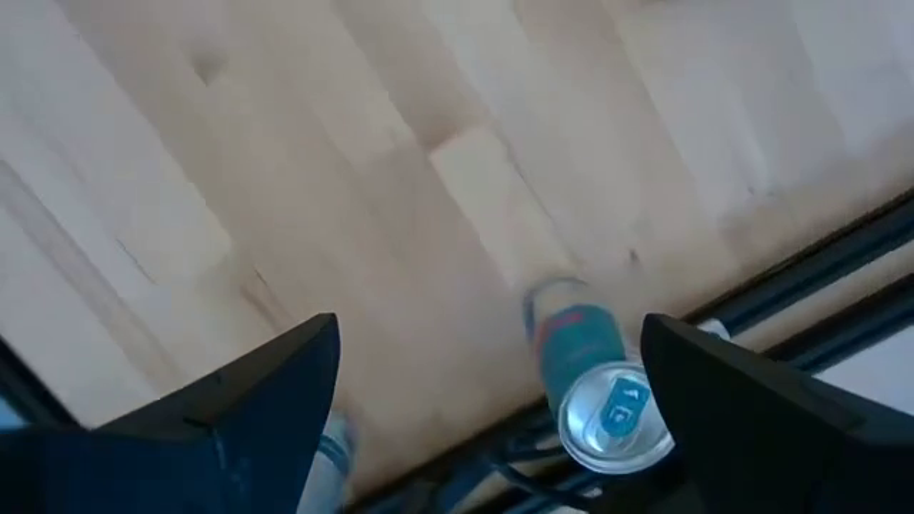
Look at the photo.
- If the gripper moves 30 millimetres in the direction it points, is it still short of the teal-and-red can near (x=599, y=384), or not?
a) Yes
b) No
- a
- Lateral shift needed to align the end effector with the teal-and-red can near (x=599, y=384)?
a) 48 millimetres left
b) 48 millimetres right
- b
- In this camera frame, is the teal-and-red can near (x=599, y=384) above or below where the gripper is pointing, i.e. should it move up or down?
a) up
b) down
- b
